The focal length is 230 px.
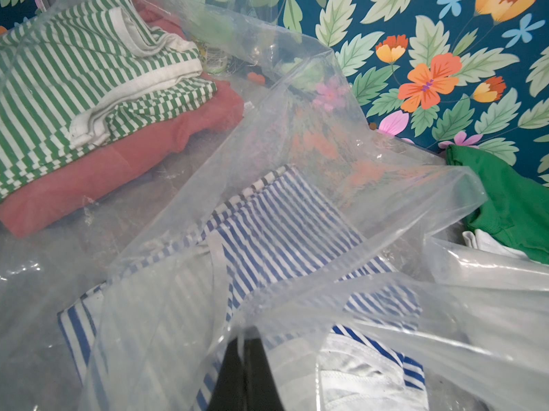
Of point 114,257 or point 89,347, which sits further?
point 114,257

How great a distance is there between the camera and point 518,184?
0.416 m

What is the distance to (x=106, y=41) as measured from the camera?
0.218m

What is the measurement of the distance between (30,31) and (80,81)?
8.5 cm

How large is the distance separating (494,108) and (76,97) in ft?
1.831

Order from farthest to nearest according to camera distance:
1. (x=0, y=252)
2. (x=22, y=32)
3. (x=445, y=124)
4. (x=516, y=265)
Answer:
(x=445, y=124), (x=516, y=265), (x=22, y=32), (x=0, y=252)

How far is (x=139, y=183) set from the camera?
0.759ft

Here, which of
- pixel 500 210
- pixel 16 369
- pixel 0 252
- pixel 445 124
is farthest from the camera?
pixel 445 124

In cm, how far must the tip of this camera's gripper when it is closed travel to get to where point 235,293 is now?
11.1

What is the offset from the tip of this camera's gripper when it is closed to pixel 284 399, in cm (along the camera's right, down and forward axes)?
(1.6, 7.6, 6.6)

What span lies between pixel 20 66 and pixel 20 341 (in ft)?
0.758

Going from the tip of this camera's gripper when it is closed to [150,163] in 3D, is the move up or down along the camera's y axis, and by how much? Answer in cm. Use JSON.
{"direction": "up", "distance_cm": 8.9}

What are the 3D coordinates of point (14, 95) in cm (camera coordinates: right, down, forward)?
(-23.4, -9.3, 18.1)

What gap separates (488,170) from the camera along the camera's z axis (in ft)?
1.321

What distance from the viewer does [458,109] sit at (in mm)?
400

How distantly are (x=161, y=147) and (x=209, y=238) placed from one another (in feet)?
0.316

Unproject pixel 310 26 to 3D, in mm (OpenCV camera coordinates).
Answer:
(50, -245, 341)

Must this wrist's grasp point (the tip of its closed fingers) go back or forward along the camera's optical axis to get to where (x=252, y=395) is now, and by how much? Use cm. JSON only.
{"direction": "back", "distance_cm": 3.2}

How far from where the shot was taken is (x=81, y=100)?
196mm

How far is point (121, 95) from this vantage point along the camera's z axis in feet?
0.705

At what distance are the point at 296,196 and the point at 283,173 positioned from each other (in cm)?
3.2

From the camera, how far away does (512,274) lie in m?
0.300

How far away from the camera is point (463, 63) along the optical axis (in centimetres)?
35.0

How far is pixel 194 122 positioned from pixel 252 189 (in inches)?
3.67

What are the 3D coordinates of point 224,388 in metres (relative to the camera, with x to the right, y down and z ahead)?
(-0.014, 0.048, 0.063)

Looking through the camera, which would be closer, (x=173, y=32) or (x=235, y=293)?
(x=235, y=293)
